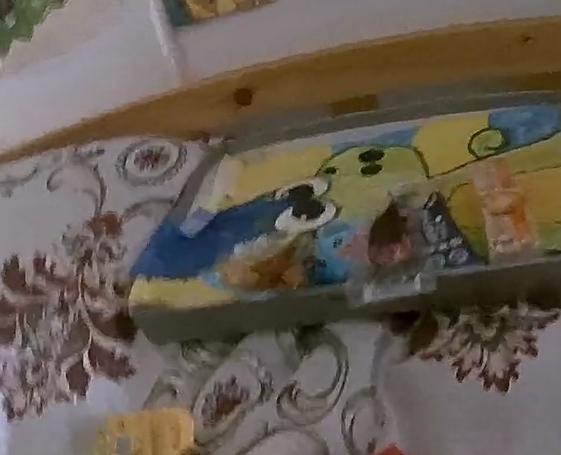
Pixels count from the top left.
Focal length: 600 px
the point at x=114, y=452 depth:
36.3 cm.
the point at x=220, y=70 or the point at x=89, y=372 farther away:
The point at x=220, y=70.
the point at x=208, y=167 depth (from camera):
61.1 cm.
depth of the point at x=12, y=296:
49.4 cm.
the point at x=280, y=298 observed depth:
39.9 cm.
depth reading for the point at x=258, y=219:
54.8 cm.
